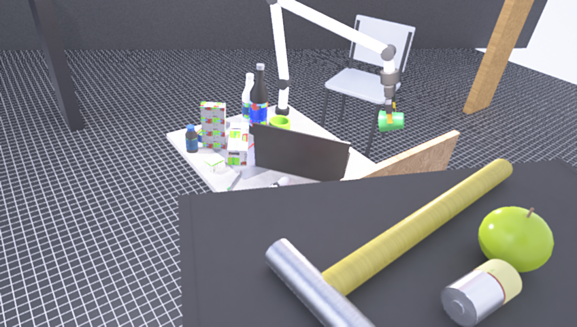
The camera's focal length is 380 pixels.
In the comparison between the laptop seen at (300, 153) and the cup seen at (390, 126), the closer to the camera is the laptop.
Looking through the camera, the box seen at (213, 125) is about 1.46 meters away.
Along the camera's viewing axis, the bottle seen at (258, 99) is 1.53 meters out.
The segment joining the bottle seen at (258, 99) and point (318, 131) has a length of 0.33 meters.
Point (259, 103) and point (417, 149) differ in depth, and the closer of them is point (417, 149).
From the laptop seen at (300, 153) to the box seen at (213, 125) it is 0.37 meters.
